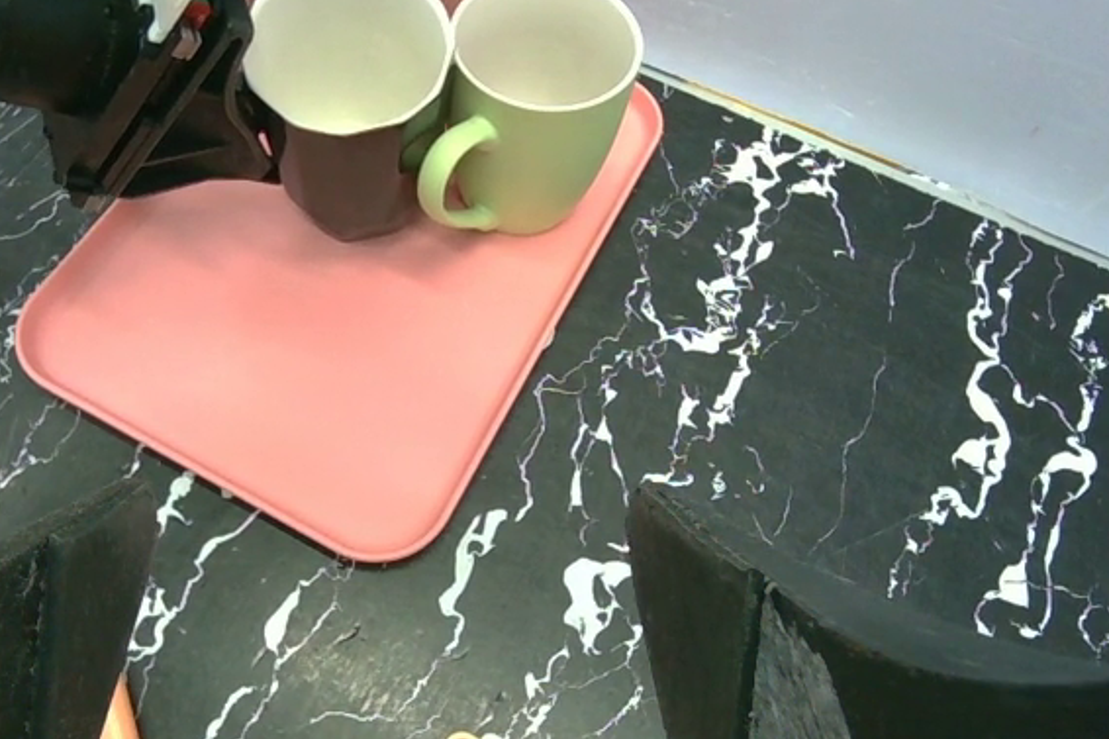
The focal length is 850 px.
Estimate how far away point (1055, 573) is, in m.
0.37
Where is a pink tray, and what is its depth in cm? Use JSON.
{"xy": [310, 361], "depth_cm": 39.9}
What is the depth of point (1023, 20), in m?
0.40
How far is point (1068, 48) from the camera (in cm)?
39.7
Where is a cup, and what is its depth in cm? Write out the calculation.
Pixel: (547, 36)
Edges: (452, 88), (621, 124)
Span in the image = sqrt((621 - 452)**2 + (124 - 88)**2) = 173 px
Physical span ~ 7.5 cm
Distance from the camera = focal length * physical span / span in the image = 850 * 7.5 / 173 = 36.8 cm
